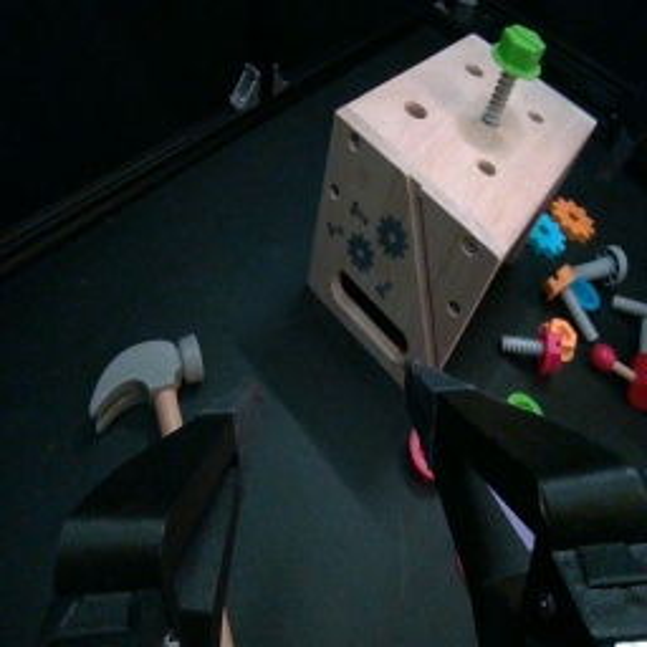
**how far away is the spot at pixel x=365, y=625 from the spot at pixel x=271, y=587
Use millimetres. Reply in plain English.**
Somewhere around 56 mm.

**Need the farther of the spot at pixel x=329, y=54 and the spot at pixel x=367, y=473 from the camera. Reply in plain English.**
The spot at pixel x=329, y=54 is deeper.

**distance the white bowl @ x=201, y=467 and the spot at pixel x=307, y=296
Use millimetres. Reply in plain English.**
I don't see any white bowl in this image.

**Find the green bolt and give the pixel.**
x=519, y=51

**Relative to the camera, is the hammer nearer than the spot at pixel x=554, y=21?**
yes

